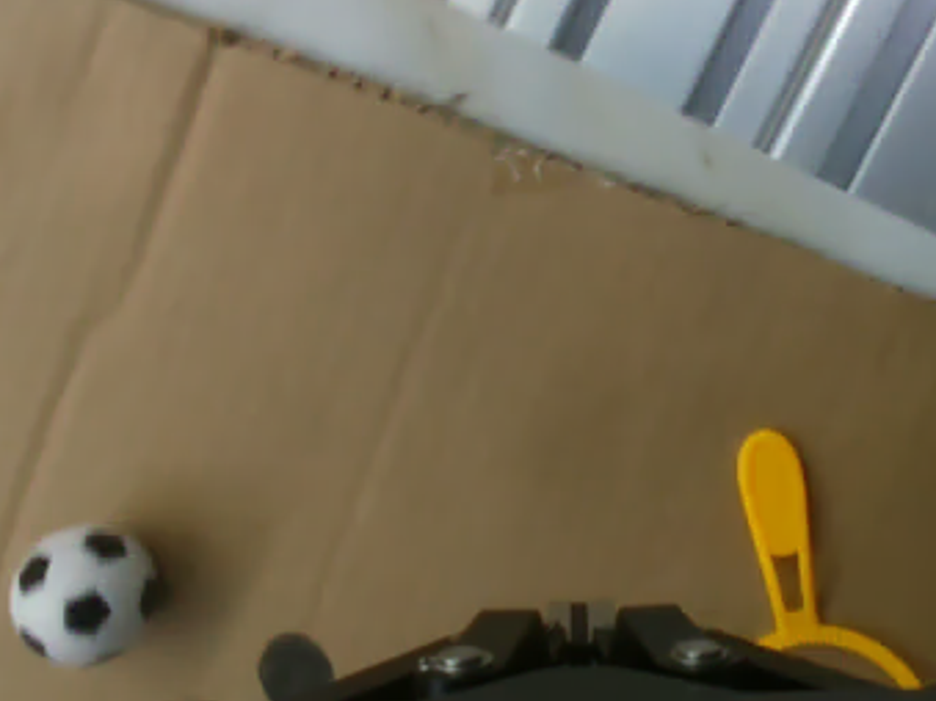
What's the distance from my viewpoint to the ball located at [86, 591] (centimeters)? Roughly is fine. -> Depth: 32 centimeters.
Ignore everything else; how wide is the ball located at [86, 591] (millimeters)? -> 33 millimeters, roughly.
